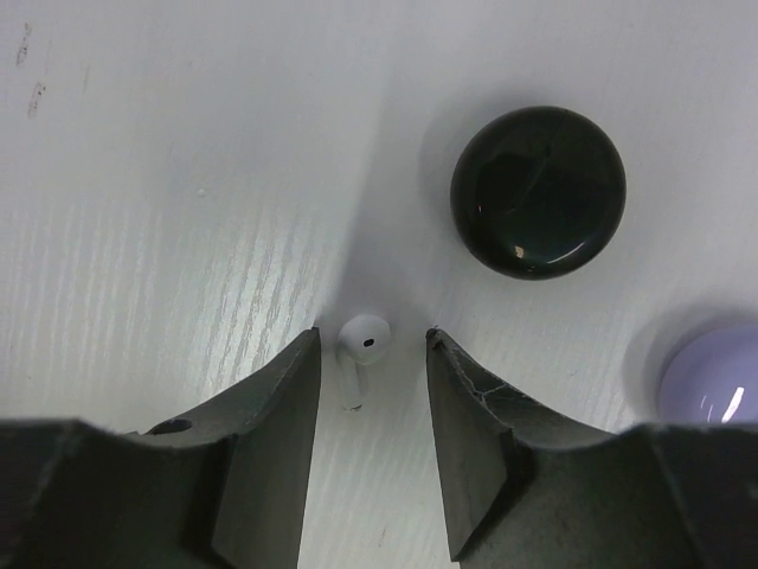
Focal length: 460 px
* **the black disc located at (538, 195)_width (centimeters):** 4.8
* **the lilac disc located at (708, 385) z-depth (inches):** 5.3
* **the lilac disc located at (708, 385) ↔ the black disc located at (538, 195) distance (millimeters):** 76
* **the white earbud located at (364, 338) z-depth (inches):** 5.9
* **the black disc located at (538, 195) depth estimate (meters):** 0.128
